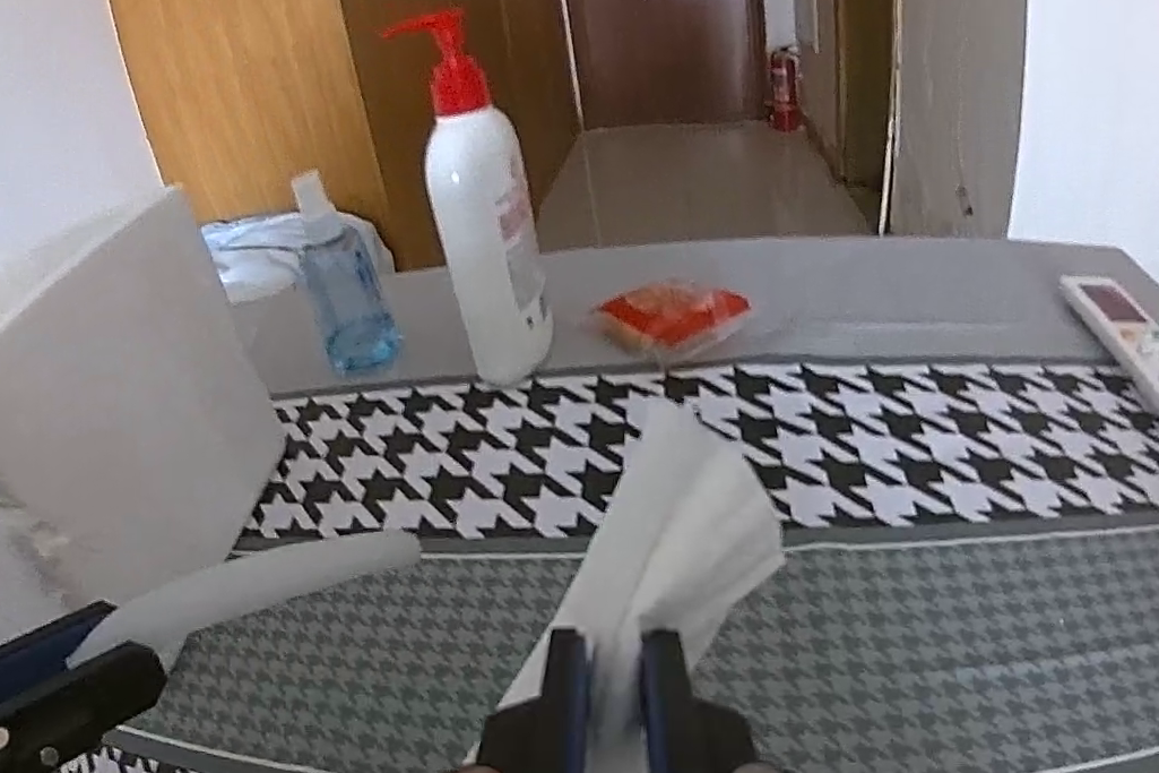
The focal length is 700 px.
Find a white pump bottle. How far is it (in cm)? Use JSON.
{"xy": [489, 242], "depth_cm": 32.2}
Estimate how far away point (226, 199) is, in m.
1.349
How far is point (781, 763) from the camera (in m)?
0.202
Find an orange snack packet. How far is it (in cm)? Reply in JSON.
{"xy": [675, 310], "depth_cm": 36.8}
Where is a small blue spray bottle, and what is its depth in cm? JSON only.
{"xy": [348, 288], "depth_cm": 37.9}
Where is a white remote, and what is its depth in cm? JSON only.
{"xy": [1156, 369], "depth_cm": 29.2}
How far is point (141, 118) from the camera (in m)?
1.193
